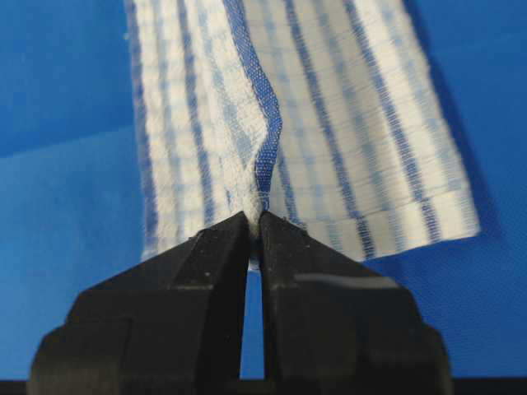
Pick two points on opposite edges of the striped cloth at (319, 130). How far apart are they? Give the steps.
Physical size ≈ 13.9 cm
Edge pixels: (137, 130), (448, 130)
Size in the image = 448 - 137 = 311 px
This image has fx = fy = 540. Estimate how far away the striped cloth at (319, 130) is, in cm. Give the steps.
Distance from the camera = focal length * physical size / size in the image = 540 * 13.9 / 311 = 24.1 cm
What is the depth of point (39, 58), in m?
0.281
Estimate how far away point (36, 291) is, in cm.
24.3
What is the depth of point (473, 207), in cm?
20.7
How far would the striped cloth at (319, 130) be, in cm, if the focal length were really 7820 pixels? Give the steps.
Distance from the camera = focal length * physical size / size in the image = 7820 * 13.9 / 311 = 349.5 cm
